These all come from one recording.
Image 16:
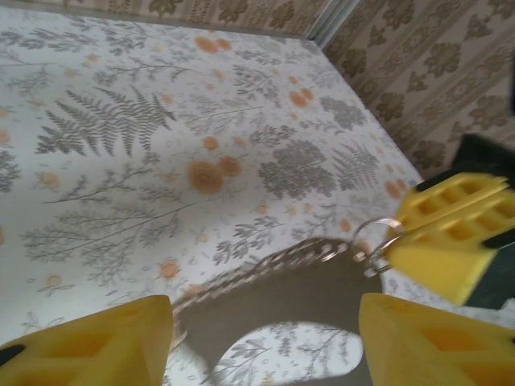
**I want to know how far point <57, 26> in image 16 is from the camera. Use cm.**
Roughly 37.5 centimeters from the viewpoint.

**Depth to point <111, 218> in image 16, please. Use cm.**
About 28.8 centimeters from the camera.

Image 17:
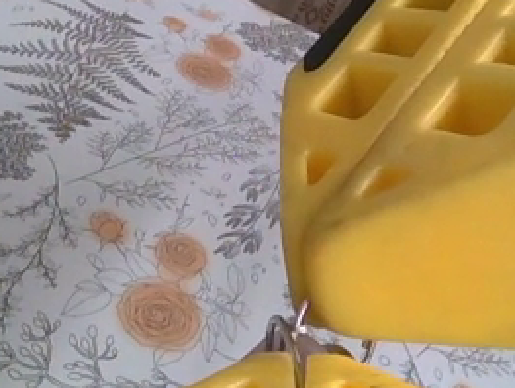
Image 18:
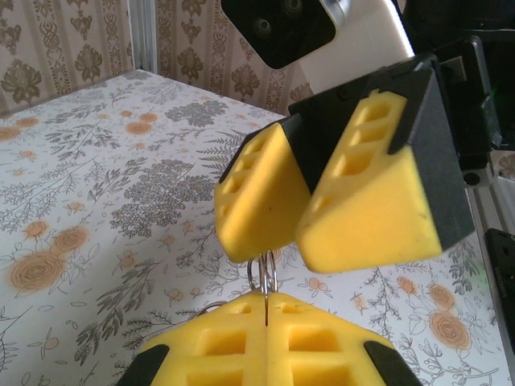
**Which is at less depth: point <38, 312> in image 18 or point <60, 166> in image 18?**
point <38, 312> in image 18

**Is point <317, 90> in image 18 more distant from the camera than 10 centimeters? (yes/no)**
yes

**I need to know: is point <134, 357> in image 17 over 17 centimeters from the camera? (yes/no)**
yes

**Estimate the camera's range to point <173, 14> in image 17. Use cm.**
The camera is 56.9 centimeters from point <173, 14> in image 17.

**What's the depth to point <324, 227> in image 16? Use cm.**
42.7 centimeters or so.

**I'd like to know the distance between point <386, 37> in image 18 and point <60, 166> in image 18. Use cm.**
42.1 centimeters or so.

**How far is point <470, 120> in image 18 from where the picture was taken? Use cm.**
Roughly 11.6 centimeters from the viewpoint.

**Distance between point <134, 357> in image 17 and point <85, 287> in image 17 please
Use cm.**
4.2 centimeters or so.

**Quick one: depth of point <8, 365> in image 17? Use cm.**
That's 31.6 centimeters.

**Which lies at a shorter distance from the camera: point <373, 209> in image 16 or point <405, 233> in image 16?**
That's point <405, 233> in image 16.

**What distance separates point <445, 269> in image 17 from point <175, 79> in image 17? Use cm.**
43.0 centimeters

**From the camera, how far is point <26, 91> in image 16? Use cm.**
It's about 31.1 centimeters away.

